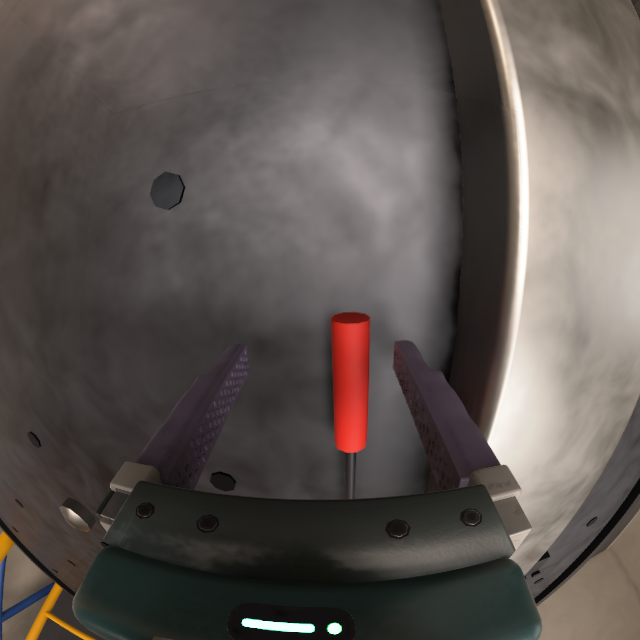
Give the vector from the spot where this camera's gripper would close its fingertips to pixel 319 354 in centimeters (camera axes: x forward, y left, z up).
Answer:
(2.2, 0.1, -0.1)

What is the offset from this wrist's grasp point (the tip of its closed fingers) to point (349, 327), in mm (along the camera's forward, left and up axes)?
(-6, -15, 16)

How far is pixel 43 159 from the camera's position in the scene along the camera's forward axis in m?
0.144

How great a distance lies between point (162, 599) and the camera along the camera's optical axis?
3.0 centimetres

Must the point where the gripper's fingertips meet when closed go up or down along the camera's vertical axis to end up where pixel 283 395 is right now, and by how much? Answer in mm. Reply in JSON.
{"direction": "down", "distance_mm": 30}

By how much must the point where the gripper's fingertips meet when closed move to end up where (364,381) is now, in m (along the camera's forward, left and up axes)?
(0.007, -0.026, -0.016)

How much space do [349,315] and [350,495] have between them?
0.478ft

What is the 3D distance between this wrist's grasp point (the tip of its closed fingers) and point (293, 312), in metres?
0.032

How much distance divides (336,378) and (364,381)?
0.016 meters

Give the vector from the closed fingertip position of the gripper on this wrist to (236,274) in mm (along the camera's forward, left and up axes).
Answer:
(7, 49, 47)

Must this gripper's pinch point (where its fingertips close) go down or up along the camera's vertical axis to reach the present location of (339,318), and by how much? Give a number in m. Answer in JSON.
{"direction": "up", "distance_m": 0.021}

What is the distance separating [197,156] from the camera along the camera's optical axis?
5.96 inches

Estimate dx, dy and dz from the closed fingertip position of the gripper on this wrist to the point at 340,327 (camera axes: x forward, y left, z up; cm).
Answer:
(-0.4, -1.1, 1.6)

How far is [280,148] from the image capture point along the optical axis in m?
0.150

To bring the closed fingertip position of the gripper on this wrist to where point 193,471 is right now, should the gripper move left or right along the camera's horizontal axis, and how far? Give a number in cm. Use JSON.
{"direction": "left", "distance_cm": 4.3}

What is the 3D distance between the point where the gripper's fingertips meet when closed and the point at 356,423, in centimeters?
5.1

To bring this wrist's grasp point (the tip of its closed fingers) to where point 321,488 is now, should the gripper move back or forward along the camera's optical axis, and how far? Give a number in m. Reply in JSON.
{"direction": "forward", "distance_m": 0.061}

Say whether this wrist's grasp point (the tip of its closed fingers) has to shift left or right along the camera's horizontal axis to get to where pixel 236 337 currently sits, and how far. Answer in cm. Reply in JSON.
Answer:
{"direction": "left", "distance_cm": 5.3}

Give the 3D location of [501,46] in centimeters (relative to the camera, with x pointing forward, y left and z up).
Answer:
(7.9, -8.0, 12.1)
